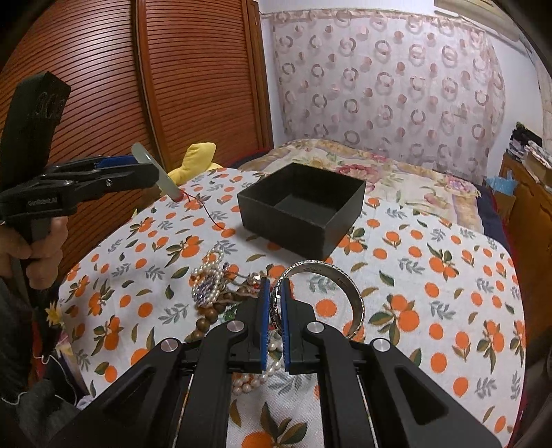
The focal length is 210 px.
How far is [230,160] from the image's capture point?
1171 mm

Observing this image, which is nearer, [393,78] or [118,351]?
[118,351]

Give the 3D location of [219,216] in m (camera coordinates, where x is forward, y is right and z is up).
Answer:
(0.339, -0.090, 0.026)

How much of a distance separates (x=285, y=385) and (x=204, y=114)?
3.611 ft

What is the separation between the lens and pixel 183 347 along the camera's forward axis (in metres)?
0.069

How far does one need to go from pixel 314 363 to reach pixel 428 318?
7.10 inches

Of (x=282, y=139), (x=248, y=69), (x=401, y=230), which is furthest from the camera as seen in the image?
(x=282, y=139)

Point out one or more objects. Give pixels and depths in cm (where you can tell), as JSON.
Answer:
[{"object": "wooden wardrobe", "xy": [138, 86], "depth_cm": 58.1}, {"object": "box", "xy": [303, 203], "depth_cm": 34.3}, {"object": "silver bangle", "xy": [331, 286]}, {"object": "orange-print cloth", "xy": [431, 275], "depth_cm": 20.3}]

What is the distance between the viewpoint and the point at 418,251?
0.775 feet

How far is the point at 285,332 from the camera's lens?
0.258 feet

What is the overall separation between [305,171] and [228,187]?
0.553 ft

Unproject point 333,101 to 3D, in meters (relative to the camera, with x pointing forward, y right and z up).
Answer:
(1.726, 0.571, 1.279)

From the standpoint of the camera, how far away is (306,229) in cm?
22.3

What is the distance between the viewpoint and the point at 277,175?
321mm

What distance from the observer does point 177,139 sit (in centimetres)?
82.1

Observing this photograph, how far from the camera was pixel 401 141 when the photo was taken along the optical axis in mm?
1609

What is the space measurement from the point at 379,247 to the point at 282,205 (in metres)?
0.165

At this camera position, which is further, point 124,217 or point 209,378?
point 124,217
